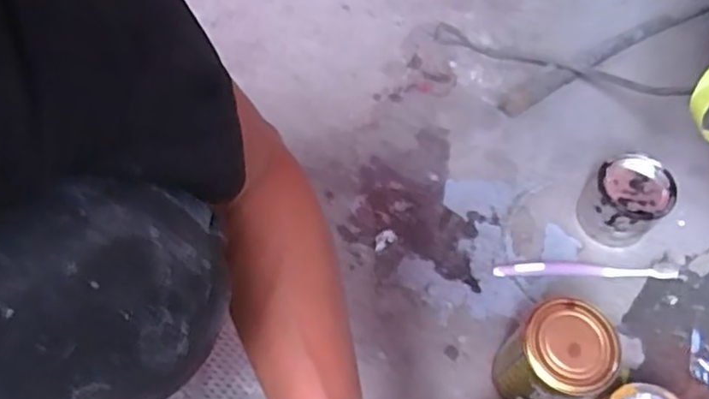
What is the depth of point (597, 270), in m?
0.61
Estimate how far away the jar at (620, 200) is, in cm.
61.9
